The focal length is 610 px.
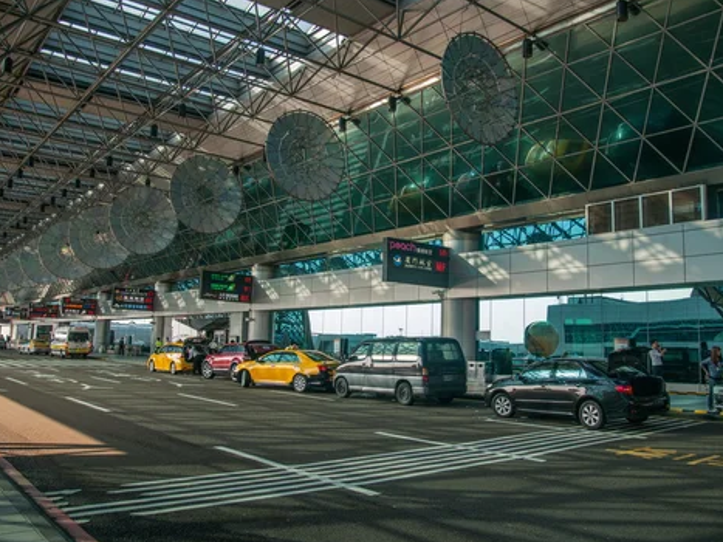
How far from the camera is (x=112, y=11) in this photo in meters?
25.4

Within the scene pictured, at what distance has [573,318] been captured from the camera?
29844 millimetres

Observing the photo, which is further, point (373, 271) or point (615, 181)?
point (373, 271)

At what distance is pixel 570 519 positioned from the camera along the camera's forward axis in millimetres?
6310

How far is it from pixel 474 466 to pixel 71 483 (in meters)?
5.39

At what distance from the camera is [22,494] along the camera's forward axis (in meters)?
6.83

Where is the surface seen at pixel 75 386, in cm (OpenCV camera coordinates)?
(-1015, 409, 2210)

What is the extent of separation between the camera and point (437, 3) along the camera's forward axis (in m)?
21.4

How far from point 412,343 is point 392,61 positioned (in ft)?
48.1

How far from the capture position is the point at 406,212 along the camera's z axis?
30.5 meters

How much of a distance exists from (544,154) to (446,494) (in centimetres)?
1971

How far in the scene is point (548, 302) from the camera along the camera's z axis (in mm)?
29696

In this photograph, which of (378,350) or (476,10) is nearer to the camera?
(378,350)

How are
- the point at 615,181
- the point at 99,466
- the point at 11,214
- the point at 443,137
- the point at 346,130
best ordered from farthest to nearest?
the point at 11,214
the point at 346,130
the point at 443,137
the point at 615,181
the point at 99,466

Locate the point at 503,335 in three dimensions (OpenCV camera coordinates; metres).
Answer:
(7.58, 3.40, 32.06)

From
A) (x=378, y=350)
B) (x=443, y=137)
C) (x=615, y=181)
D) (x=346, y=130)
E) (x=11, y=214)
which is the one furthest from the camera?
(x=11, y=214)

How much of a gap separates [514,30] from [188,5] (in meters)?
13.2

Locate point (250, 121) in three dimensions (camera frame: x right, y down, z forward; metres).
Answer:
(-6.29, -8.48, 34.62)

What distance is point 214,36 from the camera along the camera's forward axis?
26.4 m

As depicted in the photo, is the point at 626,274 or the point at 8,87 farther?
the point at 8,87

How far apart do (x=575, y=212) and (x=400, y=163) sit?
9117mm

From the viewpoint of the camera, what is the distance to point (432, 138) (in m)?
28.3

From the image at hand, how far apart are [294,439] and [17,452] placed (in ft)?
14.3
